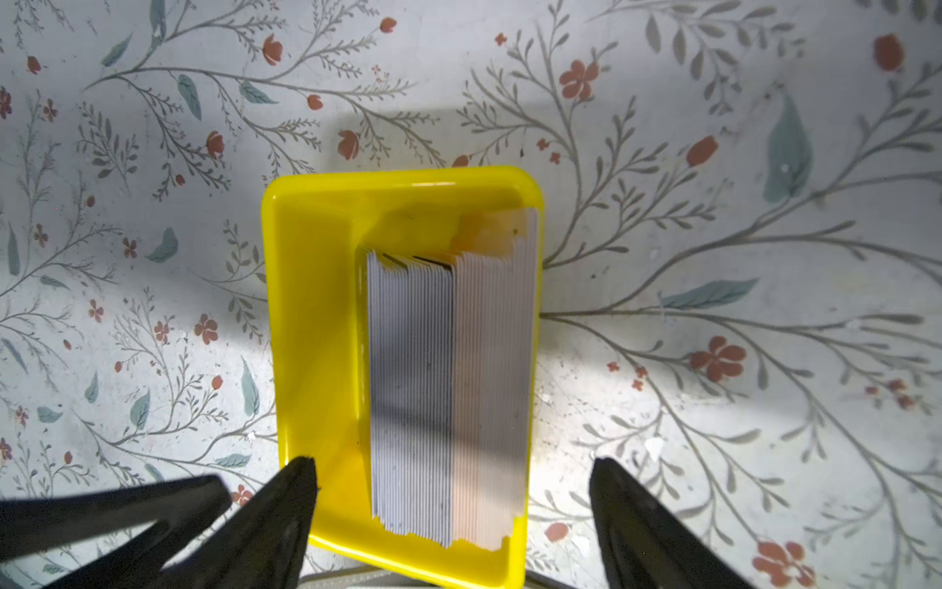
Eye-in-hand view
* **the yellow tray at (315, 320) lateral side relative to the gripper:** left
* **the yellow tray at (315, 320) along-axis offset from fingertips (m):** 0.052
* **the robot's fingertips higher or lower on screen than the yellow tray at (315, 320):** lower
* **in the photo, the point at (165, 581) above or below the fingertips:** below
